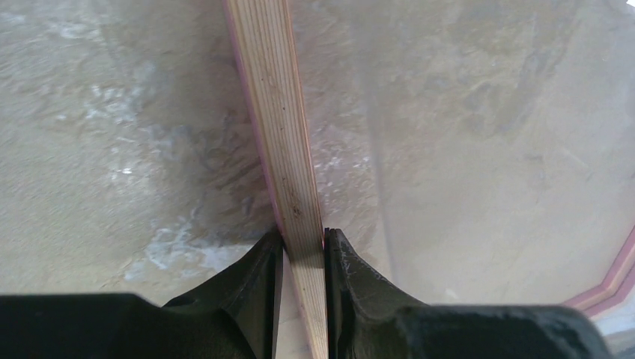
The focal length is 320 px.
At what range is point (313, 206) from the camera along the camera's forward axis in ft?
0.448

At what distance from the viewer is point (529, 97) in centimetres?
16.4

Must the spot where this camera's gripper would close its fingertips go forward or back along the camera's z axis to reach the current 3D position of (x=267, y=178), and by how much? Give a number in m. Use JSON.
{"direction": "back", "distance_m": 0.021}

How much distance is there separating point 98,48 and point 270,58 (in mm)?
50

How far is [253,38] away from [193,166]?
0.052 m

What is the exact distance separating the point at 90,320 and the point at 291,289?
148mm

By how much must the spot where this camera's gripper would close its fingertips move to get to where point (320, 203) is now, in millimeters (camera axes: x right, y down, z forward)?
(7, -15, 3)

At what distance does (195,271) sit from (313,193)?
0.066m

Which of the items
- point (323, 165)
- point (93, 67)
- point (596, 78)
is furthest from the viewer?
point (596, 78)

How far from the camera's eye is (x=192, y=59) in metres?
0.103

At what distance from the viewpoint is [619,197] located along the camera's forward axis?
0.255m

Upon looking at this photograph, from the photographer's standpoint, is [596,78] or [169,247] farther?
[596,78]

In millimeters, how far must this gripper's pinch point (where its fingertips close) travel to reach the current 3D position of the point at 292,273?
19

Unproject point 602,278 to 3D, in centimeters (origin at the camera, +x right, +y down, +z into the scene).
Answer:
(29.2, 10.0, 33.2)

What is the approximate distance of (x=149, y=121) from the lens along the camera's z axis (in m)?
0.108

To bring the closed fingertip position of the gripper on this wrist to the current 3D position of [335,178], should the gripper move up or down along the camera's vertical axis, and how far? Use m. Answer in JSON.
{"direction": "up", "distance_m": 0.027}

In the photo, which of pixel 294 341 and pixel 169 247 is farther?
pixel 294 341

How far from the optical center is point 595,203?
24.7 cm

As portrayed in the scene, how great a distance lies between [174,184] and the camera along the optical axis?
0.399 feet

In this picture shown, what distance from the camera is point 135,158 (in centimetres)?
11.2

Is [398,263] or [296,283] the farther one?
[398,263]

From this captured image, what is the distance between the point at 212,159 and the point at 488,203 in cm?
16.5

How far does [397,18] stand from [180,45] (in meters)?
0.077

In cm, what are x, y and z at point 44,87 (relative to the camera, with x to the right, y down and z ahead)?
(-8.2, -2.8, 9.3)

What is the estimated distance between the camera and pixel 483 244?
22.0 cm

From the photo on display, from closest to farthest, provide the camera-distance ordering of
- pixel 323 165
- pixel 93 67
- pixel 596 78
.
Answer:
pixel 93 67 → pixel 323 165 → pixel 596 78

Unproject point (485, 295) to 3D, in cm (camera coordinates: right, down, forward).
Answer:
(13.2, 9.1, 25.9)
